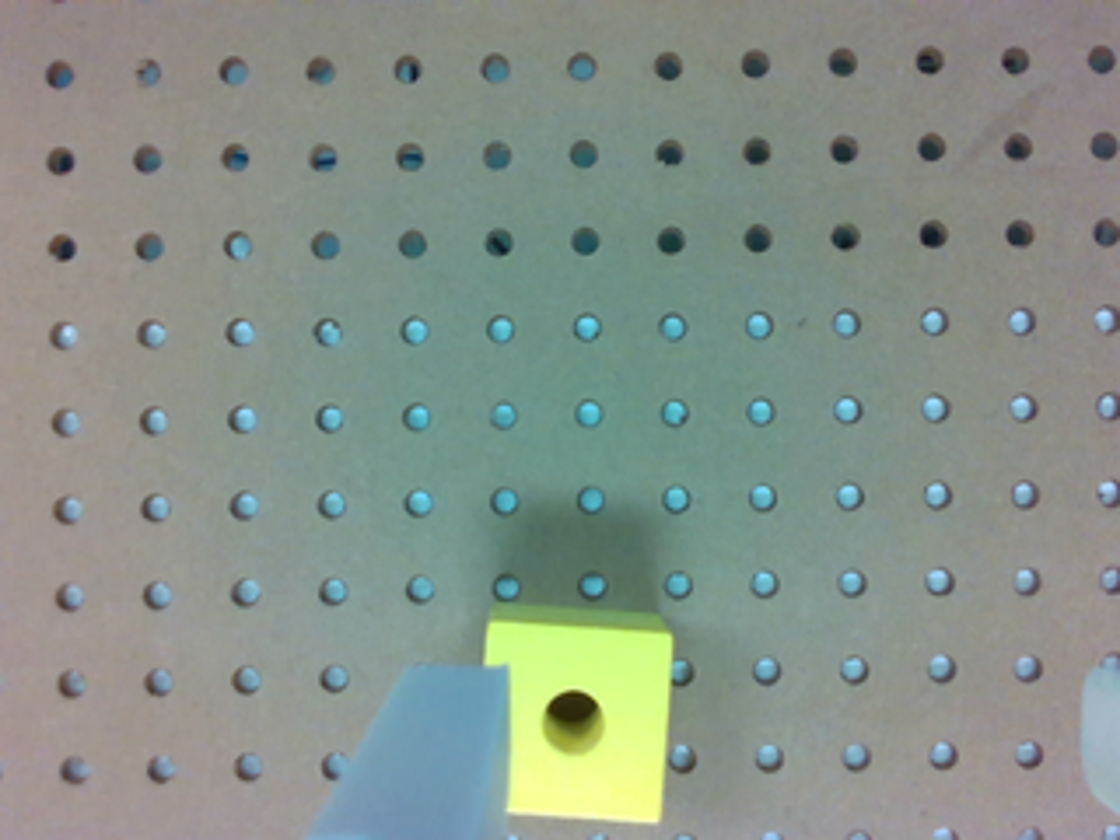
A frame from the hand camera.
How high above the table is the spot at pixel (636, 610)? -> It's 0 millimetres up.
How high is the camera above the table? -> The camera is at 311 millimetres.
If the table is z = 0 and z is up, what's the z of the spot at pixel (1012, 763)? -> Its height is 0 millimetres.
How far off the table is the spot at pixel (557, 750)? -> It's 29 millimetres up.
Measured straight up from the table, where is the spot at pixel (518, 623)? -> It's 29 millimetres up.
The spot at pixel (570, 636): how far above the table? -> It's 30 millimetres up.
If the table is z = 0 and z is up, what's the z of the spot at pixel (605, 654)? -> It's 30 millimetres up.
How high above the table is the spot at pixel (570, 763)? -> Its height is 30 millimetres.
